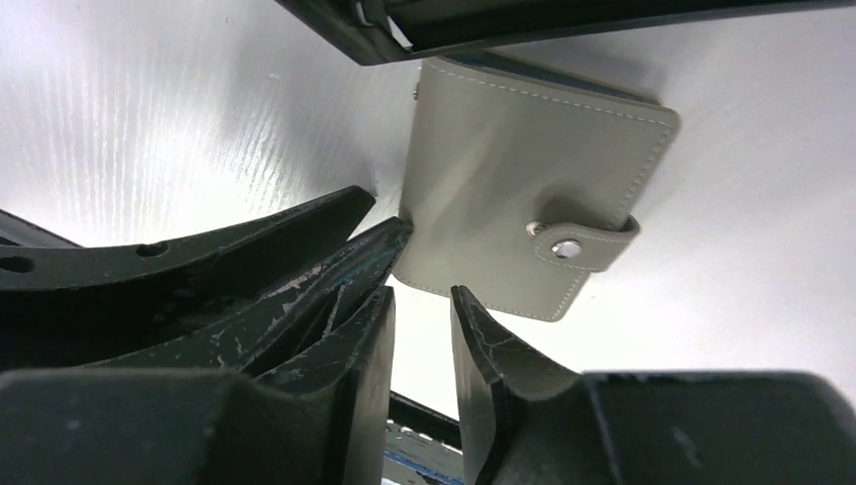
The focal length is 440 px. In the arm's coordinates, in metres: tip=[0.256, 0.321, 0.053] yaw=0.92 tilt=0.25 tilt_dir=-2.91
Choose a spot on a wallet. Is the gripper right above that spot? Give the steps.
Wallet: pixel (539, 143)
Where the gripper would land: (436, 236)
Offset right in the picture ≈ 0.032 m
Offset up in the picture ≈ 0.045 m
Picture right, in the arm's axes = (cos(yaw), sin(yaw)) = (cos(0.92), sin(0.92)) = (0.606, 0.796)
Picture up, in the arm's axes = (-sin(yaw), cos(yaw)) = (-0.796, 0.606)
Move = offset right × picture right + offset up × picture up = 0.032 × (0.606, 0.796) + 0.045 × (-0.796, 0.606) = (-0.016, 0.053) m
Target = tip + move = (0.256, 0.321) + (-0.016, 0.053) = (0.240, 0.374) m
Length of the move = √((-0.016)² + 0.053²) = 0.055 m
Lined up (within 0.02 m)? 0.055 ≥ 0.02, so no
